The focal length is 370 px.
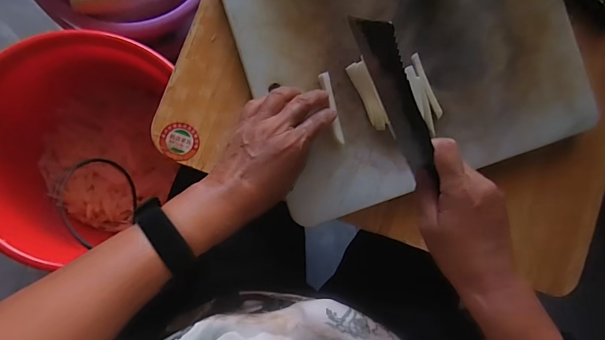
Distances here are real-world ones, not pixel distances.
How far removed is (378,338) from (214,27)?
35.9cm

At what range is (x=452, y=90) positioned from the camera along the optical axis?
430 millimetres

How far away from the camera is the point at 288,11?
40.4cm

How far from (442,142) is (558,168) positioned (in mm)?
253

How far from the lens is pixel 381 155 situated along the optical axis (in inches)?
16.42

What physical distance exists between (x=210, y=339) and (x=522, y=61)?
45.0 centimetres

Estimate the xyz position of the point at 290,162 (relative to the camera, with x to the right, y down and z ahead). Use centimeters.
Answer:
(-1.1, -0.7, 34.1)

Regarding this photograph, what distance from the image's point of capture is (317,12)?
41.0 cm

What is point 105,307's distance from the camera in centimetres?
25.3

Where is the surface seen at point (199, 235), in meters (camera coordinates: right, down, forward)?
(-0.082, 0.052, 0.298)

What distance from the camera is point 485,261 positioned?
297 mm

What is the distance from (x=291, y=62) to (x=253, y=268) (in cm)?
24.9

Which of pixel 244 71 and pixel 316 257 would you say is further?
pixel 316 257

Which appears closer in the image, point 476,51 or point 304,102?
point 304,102

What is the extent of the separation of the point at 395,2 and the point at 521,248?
34.5cm

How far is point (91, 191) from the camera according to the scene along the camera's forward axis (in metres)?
0.739

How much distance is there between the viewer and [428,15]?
43.3 centimetres

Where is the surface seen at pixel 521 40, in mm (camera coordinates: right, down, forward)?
(263, -155, 443)

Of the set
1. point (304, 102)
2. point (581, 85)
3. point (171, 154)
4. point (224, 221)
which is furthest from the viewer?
point (581, 85)

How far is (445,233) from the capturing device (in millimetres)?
313

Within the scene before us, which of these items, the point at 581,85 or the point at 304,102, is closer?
the point at 304,102

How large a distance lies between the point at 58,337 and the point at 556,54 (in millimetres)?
563

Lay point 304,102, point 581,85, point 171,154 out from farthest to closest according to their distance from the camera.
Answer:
point 581,85, point 171,154, point 304,102
